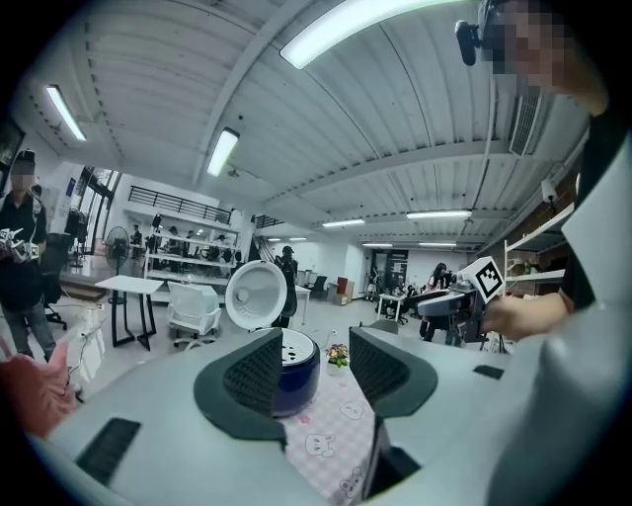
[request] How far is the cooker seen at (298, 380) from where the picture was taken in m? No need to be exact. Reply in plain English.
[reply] The depth of the cooker seen at (298, 380) is 0.3 meters.
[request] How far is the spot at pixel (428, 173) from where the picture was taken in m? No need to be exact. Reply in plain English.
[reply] The depth of the spot at pixel (428, 173) is 1.9 meters.
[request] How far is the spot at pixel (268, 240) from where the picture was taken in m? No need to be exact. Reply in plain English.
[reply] The depth of the spot at pixel (268, 240) is 6.0 meters.
